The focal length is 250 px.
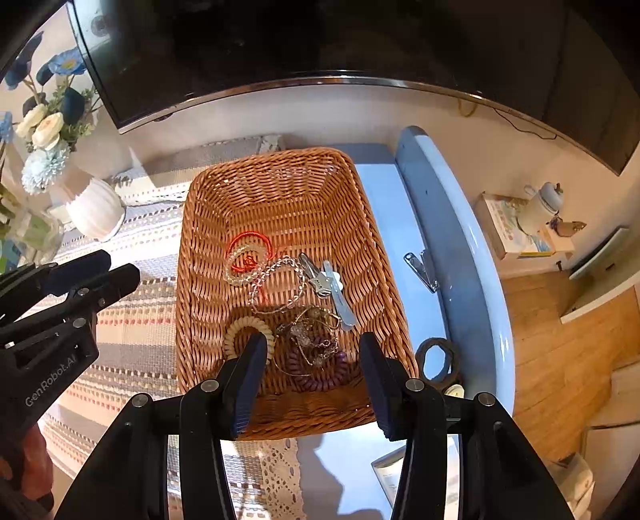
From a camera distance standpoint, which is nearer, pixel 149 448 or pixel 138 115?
pixel 149 448

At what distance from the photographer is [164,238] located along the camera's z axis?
31.4 centimetres

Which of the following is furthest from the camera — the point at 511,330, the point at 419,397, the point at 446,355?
the point at 446,355

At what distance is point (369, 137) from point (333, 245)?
22.1 cm

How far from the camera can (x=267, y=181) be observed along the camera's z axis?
0.291m

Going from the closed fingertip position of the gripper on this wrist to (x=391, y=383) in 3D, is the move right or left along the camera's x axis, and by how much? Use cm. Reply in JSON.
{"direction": "right", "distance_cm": 2.6}

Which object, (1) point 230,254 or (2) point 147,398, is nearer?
(2) point 147,398

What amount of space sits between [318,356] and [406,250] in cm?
16.4

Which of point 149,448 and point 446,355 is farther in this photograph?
point 446,355

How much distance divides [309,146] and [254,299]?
274 millimetres

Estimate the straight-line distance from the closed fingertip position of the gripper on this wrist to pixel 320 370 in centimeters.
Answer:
10.4

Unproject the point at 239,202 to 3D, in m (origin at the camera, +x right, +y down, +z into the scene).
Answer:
(-0.098, -0.094, 0.305)

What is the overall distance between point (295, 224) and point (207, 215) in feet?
0.349

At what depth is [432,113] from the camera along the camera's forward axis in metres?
0.303

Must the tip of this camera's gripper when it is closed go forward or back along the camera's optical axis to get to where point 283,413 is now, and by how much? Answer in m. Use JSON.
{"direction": "forward", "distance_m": 0.044}

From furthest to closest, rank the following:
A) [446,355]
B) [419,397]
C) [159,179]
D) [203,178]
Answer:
[159,179] > [203,178] > [446,355] > [419,397]

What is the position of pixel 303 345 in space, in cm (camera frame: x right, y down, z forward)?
(-1.0, 6.5, 21.7)

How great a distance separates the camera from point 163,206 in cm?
34.1

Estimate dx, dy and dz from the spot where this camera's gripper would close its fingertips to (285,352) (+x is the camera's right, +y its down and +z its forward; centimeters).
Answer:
(-2.9, 3.8, 9.6)

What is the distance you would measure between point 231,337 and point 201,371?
0.050 m

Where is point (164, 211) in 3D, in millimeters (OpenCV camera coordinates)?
(-241, -100, 336)

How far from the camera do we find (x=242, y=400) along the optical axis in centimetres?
7.2

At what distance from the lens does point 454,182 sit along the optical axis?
228 mm

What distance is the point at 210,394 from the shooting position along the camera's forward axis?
6.9 cm

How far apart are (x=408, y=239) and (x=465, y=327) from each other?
131 millimetres

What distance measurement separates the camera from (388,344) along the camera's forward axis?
193mm

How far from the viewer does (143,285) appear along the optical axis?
28.4 centimetres
